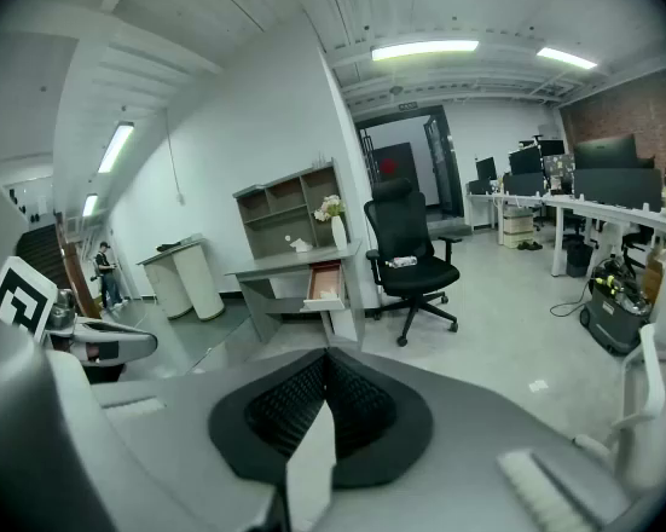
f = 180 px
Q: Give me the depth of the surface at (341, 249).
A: Around 1.11m.
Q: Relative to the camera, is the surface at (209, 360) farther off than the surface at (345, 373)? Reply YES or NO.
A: YES
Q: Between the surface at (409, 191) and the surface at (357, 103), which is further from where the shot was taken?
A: The surface at (357, 103) is deeper.
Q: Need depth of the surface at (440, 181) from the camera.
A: The depth is 3.36m.
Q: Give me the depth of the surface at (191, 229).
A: Looks like 1.77m.
